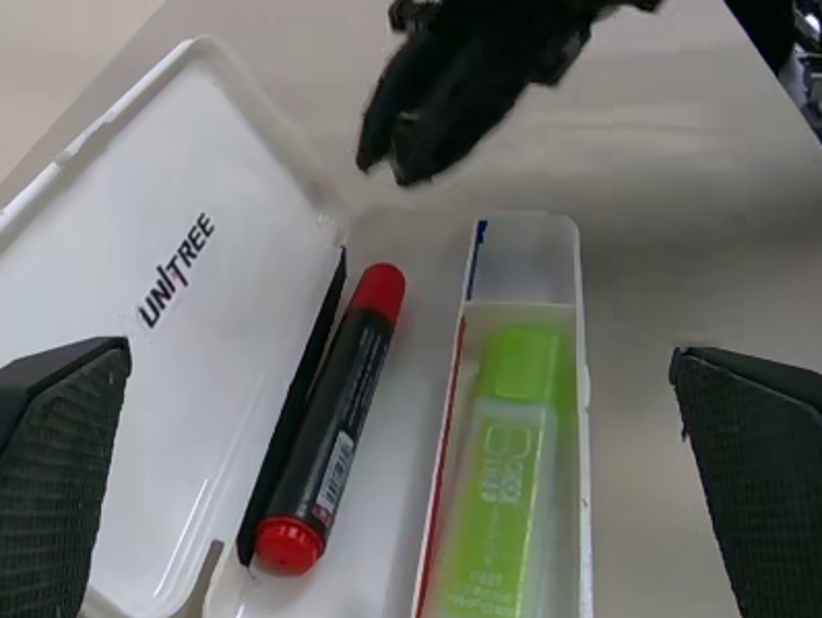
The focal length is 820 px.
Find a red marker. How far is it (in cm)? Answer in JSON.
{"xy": [304, 501], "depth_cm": 20.0}
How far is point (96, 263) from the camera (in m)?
0.200
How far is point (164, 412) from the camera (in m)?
0.205
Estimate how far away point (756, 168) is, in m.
0.345
